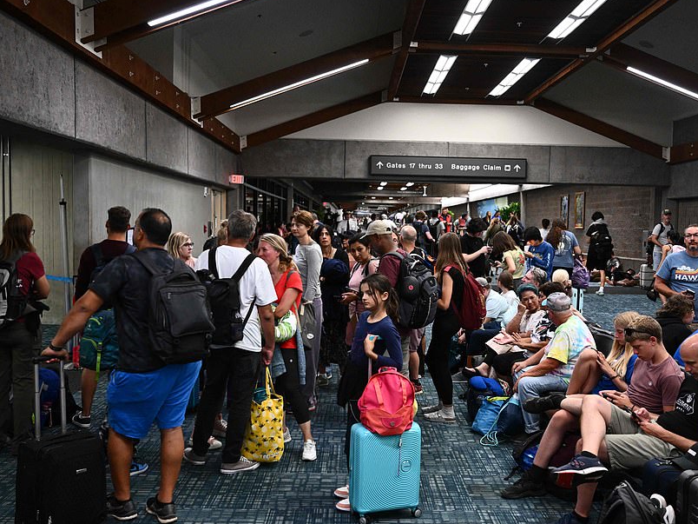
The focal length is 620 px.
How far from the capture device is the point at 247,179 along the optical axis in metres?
14.8

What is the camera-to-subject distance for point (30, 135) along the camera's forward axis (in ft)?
18.0

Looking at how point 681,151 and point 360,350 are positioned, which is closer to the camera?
point 360,350

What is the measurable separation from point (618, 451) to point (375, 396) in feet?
4.35

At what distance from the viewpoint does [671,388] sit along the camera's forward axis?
3344 millimetres

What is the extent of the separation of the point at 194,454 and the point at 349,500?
1255 mm

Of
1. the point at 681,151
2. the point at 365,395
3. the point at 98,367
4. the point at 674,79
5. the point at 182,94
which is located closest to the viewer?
the point at 365,395

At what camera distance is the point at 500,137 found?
14878mm

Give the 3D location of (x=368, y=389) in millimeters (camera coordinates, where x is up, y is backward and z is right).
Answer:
(-691, -3325, 107)

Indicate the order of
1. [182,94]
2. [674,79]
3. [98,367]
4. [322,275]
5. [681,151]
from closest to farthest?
1. [98,367]
2. [322,275]
3. [182,94]
4. [674,79]
5. [681,151]

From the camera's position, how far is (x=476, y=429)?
15.6 feet

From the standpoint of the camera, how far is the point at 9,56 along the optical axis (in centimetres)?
464

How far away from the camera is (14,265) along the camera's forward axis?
4131 millimetres

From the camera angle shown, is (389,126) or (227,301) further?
(389,126)

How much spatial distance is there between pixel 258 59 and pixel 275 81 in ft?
1.54

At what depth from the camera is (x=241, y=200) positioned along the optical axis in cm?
1411

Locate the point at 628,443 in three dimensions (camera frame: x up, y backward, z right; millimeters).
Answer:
(-970, -3220, 1492)

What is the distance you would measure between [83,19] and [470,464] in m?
5.05

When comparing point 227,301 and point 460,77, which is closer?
point 227,301

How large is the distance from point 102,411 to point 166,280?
2.57 metres

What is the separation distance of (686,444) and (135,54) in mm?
6905

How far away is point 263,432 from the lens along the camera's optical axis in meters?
3.98

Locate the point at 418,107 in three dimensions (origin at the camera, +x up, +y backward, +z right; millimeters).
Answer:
(3730, -14833, 1670)
